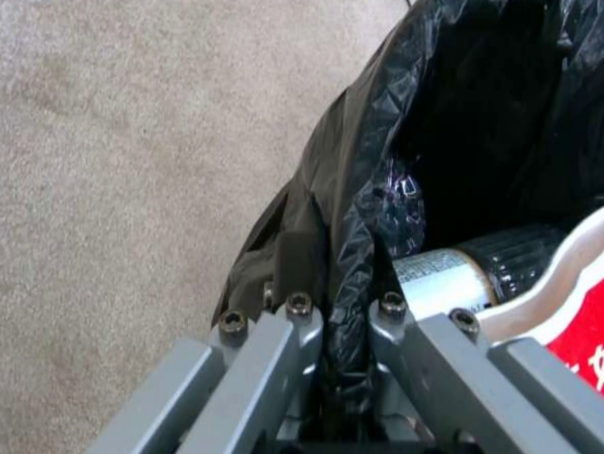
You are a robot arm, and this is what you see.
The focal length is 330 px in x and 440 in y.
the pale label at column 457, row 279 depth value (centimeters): 15.1
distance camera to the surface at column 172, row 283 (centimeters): 38.3
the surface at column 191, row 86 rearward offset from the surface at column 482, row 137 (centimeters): 27.7
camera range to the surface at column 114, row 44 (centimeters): 40.6
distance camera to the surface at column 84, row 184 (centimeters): 35.1
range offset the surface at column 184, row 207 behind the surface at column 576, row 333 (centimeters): 28.1
